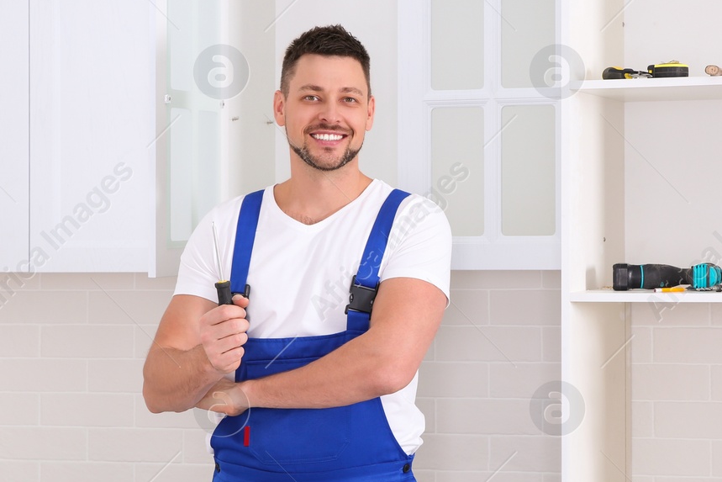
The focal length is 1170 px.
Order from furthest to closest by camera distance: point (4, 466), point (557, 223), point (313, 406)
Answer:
point (4, 466), point (557, 223), point (313, 406)

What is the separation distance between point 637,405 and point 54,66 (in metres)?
1.83

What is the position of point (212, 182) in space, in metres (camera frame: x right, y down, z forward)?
(-0.39, -0.16, 3.11)

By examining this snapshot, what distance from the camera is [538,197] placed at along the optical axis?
2947 mm

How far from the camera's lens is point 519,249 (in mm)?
2936

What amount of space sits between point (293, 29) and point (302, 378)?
1.37 m

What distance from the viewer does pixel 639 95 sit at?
117 inches

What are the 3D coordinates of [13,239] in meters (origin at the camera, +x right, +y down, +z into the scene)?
(-0.95, 0.00, 3.25)

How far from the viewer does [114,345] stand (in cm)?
355

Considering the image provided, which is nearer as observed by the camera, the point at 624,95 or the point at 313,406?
the point at 313,406

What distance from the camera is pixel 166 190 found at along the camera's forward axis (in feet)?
9.73

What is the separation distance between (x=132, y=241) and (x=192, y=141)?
322 mm

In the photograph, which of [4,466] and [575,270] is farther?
[4,466]

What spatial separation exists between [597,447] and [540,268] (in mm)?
465

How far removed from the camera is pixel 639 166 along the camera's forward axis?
3.17m

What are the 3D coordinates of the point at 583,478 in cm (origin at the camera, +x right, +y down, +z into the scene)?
(53, 56, 278)

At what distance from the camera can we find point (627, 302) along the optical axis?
2.90 m

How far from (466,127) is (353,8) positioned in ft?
2.04

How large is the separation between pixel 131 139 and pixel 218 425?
3.02 feet

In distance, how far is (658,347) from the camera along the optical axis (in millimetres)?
3161

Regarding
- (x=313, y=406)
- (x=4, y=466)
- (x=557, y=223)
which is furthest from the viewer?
(x=4, y=466)

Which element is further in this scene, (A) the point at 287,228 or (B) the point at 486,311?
(B) the point at 486,311

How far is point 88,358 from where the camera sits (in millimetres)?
3578
